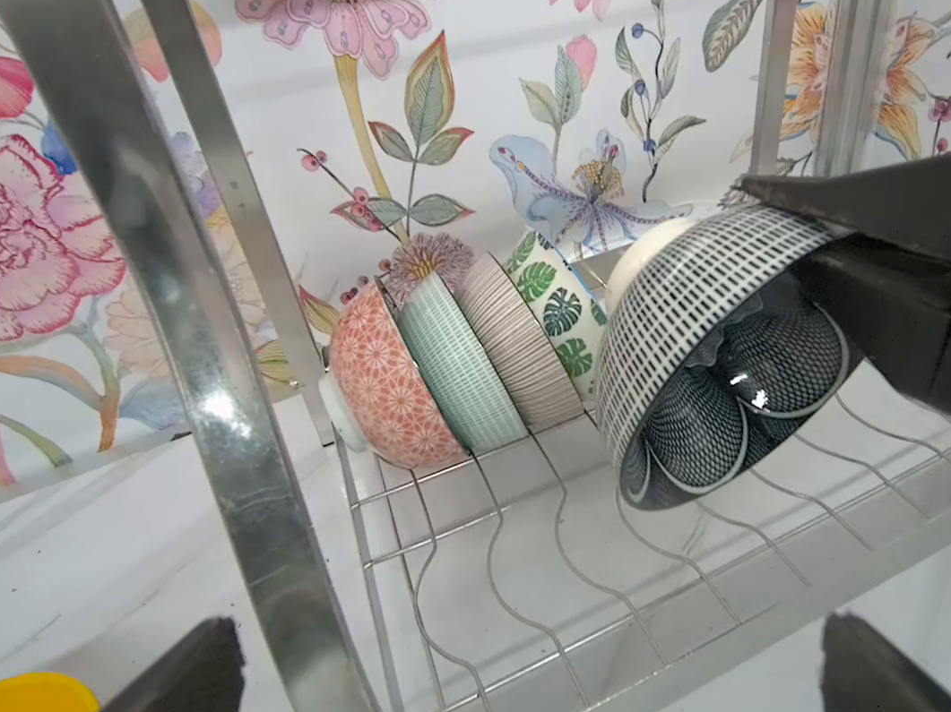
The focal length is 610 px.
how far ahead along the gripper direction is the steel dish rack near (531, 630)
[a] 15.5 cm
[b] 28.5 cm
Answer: [a]
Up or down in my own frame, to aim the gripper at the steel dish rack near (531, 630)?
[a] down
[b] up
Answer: [a]
